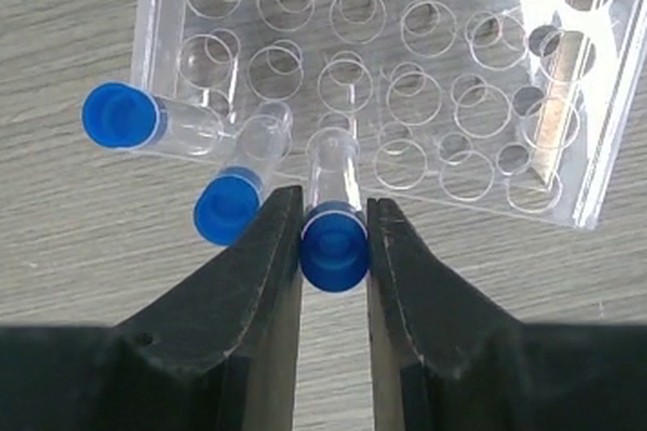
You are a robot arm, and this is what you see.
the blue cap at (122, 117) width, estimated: 16 millimeters
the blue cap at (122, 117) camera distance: 140 millimeters
